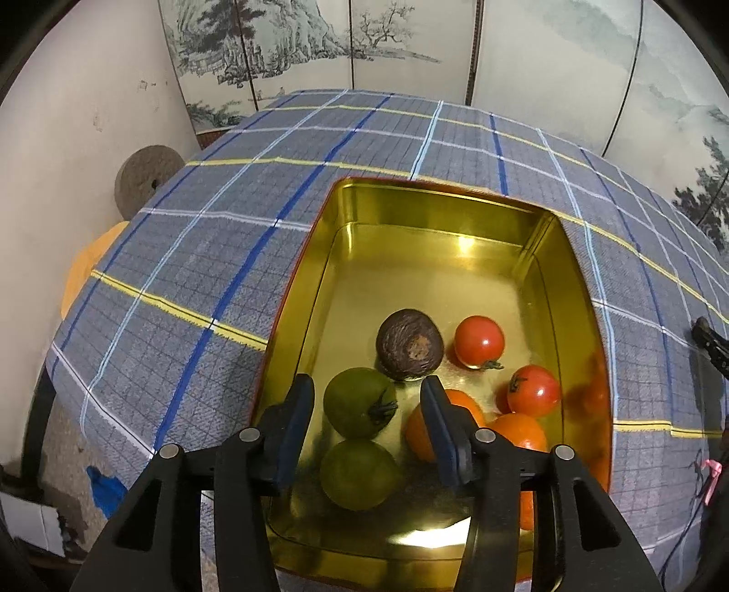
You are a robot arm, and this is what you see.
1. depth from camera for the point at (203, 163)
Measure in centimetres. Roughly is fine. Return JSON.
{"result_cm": 32}
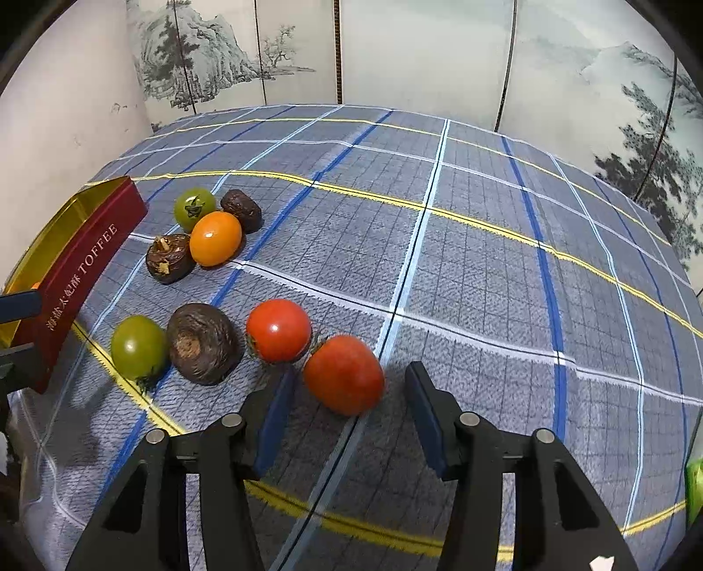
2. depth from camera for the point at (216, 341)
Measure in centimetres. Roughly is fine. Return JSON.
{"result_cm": 11}
